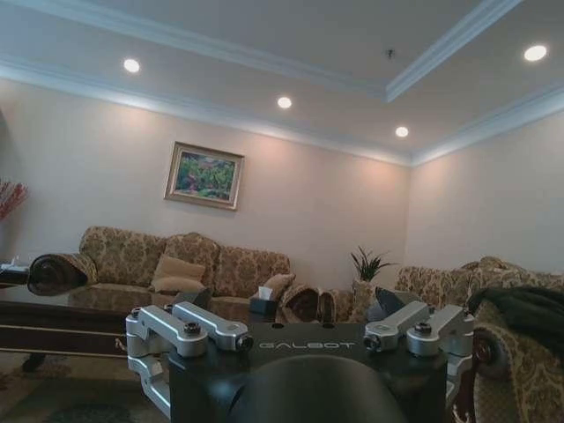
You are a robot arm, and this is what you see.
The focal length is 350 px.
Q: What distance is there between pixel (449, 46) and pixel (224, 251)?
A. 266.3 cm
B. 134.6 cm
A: A
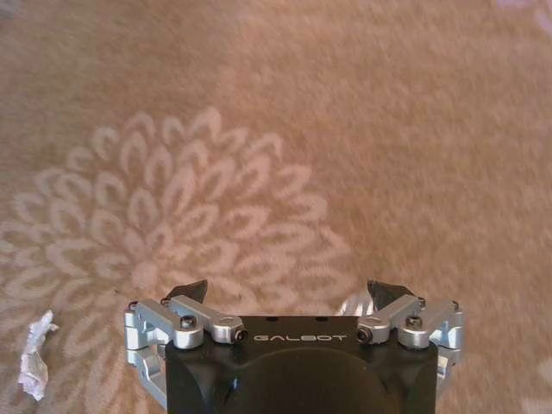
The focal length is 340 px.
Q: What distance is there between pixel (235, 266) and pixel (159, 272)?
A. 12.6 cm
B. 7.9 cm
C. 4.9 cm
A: B
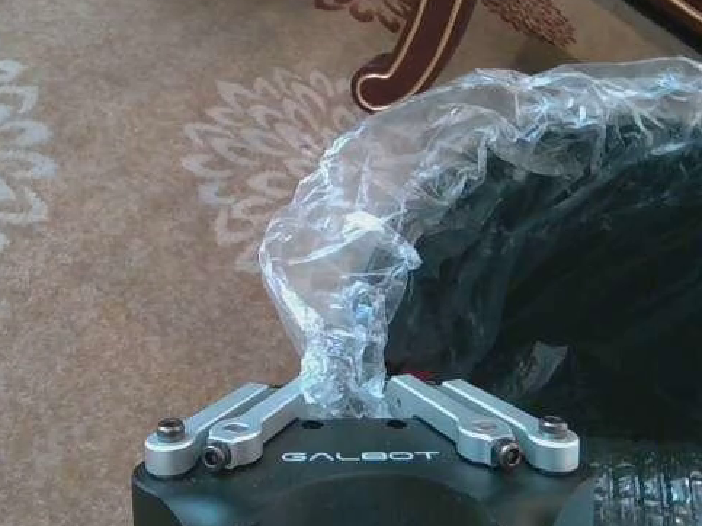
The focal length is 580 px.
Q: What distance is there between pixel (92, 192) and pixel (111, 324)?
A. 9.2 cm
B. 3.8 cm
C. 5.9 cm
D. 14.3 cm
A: D
